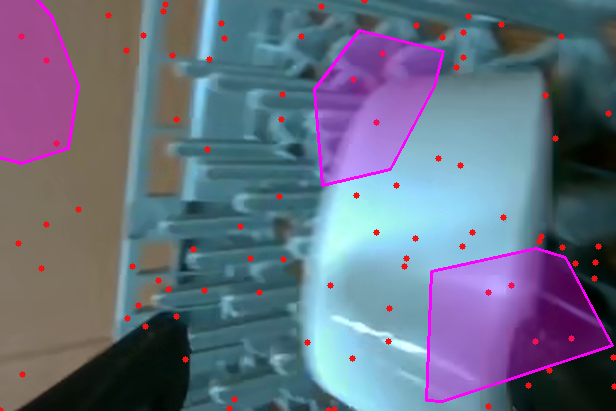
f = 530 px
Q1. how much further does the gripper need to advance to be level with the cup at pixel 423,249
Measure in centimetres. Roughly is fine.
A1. Approximately 3cm.

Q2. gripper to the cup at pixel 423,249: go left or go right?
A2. Right.

